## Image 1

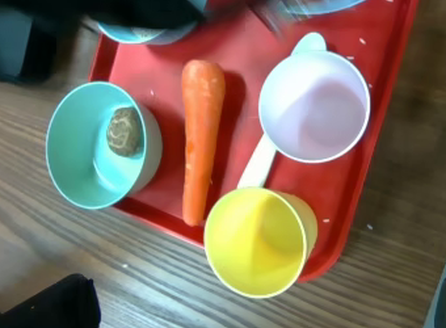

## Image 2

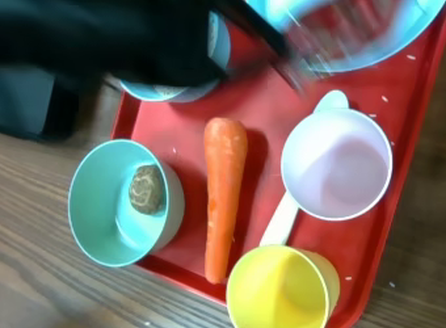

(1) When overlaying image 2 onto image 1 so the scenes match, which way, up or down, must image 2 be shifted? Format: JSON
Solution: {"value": "up"}
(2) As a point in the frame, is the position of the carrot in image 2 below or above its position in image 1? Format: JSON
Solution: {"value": "below"}
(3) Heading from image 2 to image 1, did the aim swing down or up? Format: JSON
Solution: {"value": "down"}
